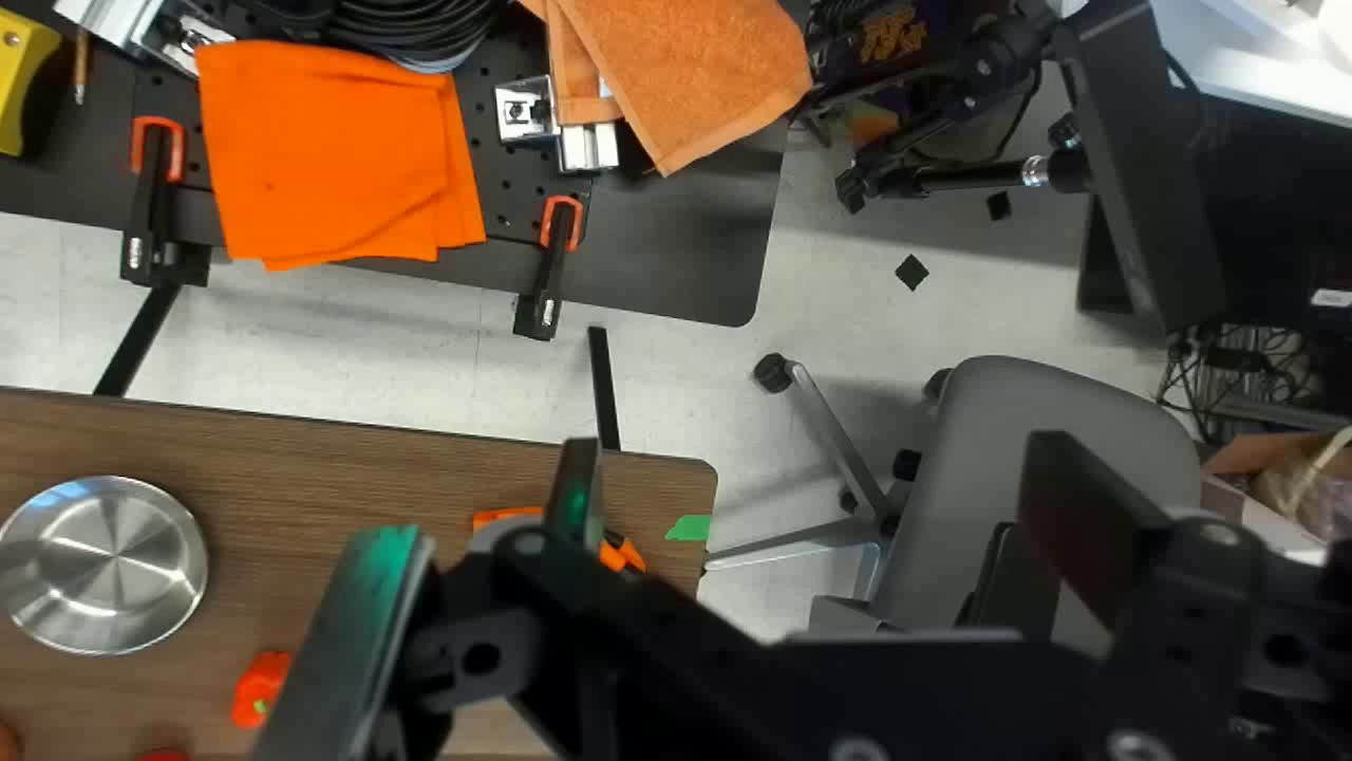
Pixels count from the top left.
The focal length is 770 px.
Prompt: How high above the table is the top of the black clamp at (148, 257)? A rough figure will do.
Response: 55 mm

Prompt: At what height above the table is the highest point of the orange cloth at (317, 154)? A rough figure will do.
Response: 32 mm

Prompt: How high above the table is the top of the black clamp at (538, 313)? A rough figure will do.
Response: 44 mm

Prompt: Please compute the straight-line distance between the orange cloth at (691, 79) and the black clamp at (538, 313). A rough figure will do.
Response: 202 mm

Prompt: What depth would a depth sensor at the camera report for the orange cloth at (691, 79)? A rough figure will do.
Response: 555 mm

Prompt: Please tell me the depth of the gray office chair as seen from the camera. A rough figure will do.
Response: 989 mm

